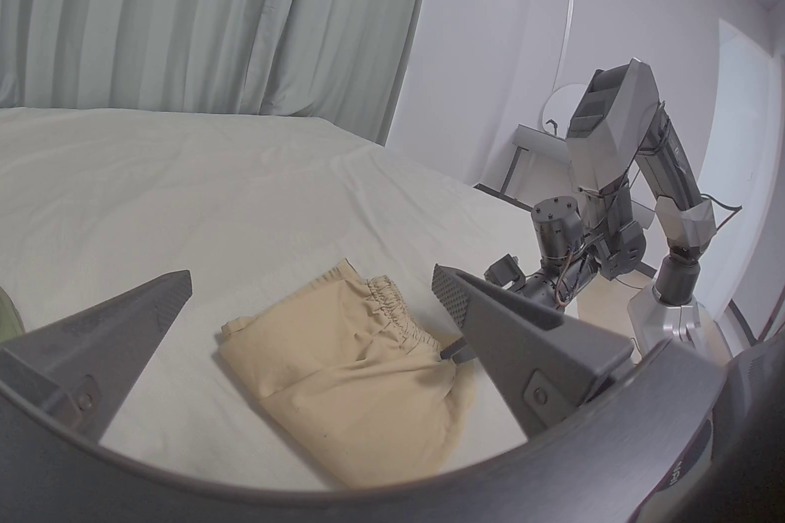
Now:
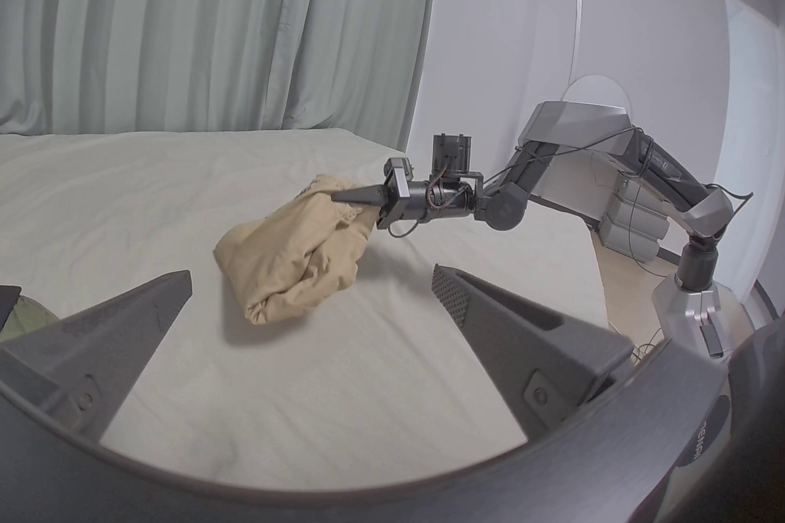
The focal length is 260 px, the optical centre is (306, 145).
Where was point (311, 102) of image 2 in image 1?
[292, 88]
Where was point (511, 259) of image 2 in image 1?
[483, 258]
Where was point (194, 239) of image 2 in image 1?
[150, 218]
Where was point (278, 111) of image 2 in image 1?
[257, 95]
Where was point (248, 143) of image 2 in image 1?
[223, 126]
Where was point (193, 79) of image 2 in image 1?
[171, 57]
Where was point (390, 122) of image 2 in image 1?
[371, 114]
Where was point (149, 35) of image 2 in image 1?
[128, 9]
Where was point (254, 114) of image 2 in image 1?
[232, 97]
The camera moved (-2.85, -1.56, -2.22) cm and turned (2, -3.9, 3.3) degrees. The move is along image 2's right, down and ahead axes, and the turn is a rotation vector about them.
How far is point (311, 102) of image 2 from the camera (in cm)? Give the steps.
In image 1: (292, 88)
Lens distortion: small
Corrected for the turn = (292, 88) rotated by (-2, 3.9, -3.3) degrees = (307, 98)
Shift in x = 307 − 311 = -4 px, too small to triangulate
Depth ≈ 150.3 cm
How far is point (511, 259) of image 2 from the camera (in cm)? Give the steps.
In image 1: (483, 258)
Lens distortion: too large to triangulate
Depth ≈ 46.2 cm
